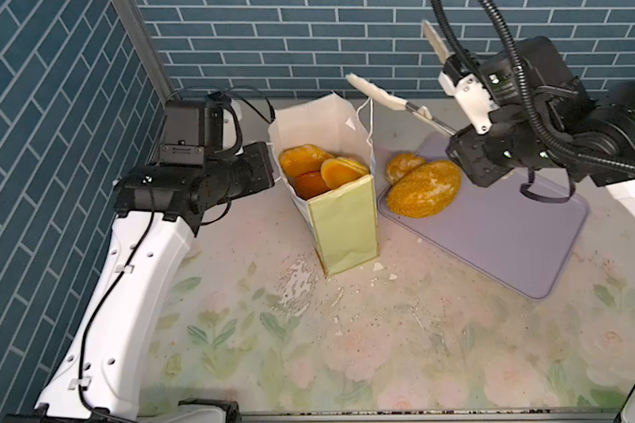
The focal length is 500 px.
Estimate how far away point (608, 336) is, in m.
0.875
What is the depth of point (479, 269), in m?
0.945
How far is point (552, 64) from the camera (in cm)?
45.3
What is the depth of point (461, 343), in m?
0.865
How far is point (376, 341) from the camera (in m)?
0.873
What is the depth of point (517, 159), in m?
0.525
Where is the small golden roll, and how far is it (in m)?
(398, 167), 1.044 m
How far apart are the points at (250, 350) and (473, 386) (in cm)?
38.3
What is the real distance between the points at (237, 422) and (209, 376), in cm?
19.0
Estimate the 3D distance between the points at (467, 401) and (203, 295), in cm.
50.8
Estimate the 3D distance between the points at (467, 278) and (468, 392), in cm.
20.2
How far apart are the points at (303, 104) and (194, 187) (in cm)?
37.0
